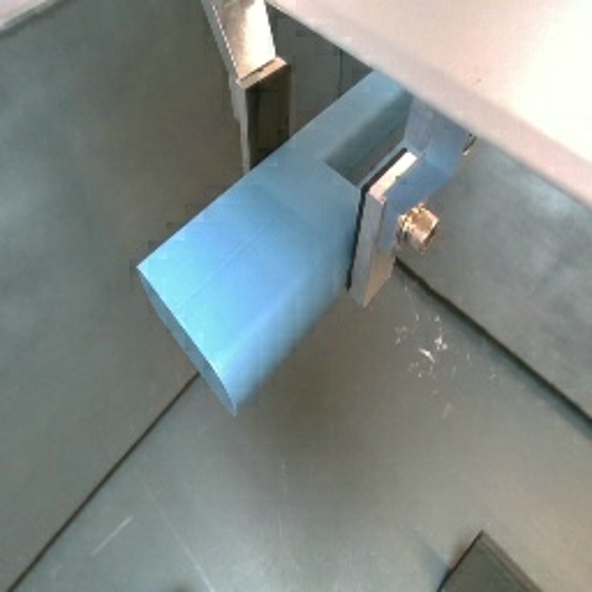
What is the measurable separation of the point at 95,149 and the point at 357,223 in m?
0.204

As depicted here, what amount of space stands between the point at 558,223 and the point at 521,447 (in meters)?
0.132

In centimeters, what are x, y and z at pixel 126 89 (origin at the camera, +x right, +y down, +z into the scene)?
(-11.5, -11.1, 25.3)

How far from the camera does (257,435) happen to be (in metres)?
0.281

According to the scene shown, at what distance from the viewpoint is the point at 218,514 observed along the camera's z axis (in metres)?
0.258

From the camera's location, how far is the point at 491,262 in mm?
299

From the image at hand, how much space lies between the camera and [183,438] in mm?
281

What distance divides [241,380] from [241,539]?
172 mm

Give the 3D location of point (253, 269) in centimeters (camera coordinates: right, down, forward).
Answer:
(-1.3, -0.8, 12.8)

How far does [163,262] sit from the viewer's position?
13.0cm

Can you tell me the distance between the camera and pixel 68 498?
250mm

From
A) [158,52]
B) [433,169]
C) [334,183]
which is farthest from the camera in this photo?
[158,52]

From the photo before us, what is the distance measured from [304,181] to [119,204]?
0.542ft

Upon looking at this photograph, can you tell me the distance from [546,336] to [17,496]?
39.1 cm

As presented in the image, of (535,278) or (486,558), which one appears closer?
(486,558)

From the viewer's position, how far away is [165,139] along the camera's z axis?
0.884 feet

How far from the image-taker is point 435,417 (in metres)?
0.284

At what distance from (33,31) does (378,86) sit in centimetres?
21.4

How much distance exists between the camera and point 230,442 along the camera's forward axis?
0.279 m

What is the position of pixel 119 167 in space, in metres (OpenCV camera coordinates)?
(-0.120, -0.069, 0.254)

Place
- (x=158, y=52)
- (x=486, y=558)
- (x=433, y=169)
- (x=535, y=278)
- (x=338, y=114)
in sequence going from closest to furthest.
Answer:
(x=433, y=169) < (x=338, y=114) < (x=486, y=558) < (x=158, y=52) < (x=535, y=278)

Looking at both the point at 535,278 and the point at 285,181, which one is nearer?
the point at 285,181

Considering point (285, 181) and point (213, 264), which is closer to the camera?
point (213, 264)
